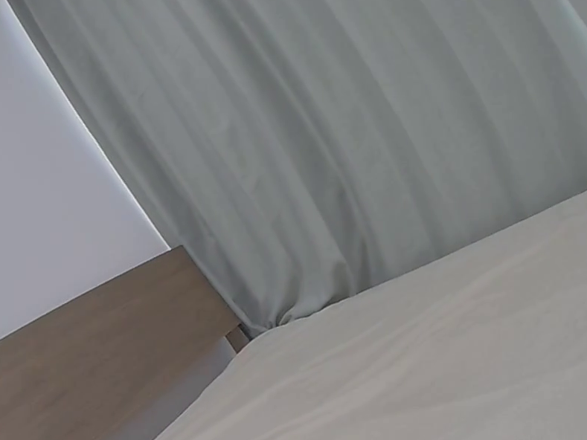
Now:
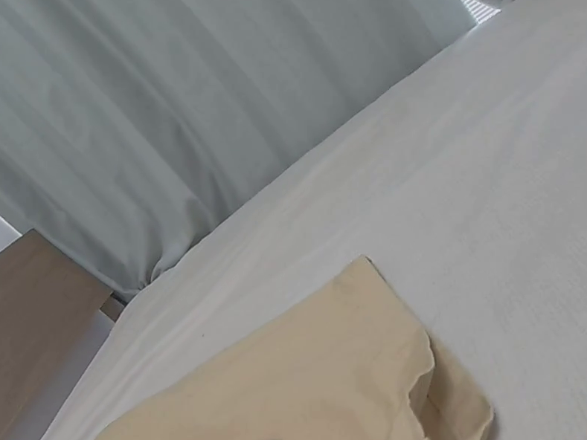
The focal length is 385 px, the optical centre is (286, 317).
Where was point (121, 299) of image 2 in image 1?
[247, 332]
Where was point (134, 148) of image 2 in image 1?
[296, 200]
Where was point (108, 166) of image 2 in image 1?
[268, 211]
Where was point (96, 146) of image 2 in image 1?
[260, 189]
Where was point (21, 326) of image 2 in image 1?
[151, 336]
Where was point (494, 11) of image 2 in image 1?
out of view
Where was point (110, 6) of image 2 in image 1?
[301, 62]
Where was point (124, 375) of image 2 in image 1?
[249, 429]
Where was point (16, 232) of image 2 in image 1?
[166, 245]
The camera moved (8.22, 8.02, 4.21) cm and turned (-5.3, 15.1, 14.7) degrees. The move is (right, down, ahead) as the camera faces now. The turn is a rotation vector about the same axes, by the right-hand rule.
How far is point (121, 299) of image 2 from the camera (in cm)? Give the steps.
In image 1: (247, 332)
Lens distortion: too large to triangulate
Depth: about 139.2 cm
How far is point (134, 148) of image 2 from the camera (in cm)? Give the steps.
In image 1: (296, 200)
Lens distortion: too large to triangulate
Depth: about 105.5 cm
